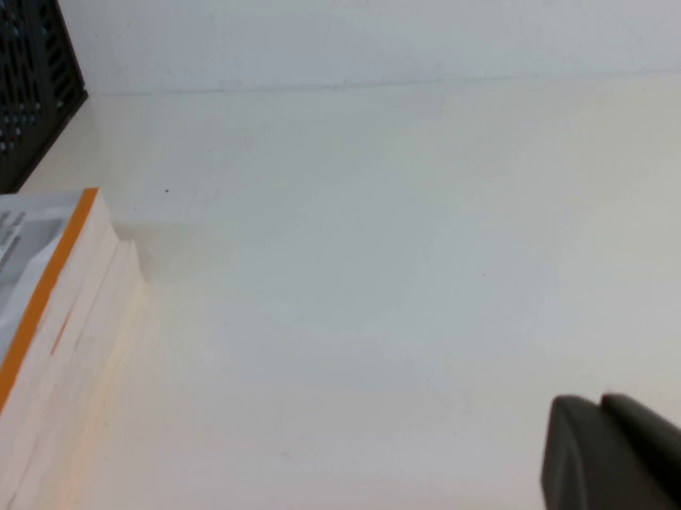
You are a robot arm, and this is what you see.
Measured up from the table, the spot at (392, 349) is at 0.0 centimeters.
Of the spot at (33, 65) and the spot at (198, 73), the spot at (33, 65) is higher.
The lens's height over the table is 24.9 centimeters.
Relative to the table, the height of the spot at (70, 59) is 3.6 centimeters.
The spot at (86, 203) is 6.5 centimeters above the table.
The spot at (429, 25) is 4.8 centimeters above the table.
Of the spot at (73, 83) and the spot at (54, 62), the spot at (54, 62) is higher.
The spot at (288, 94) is 0.0 centimeters above the table.
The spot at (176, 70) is 1.9 centimeters above the table.
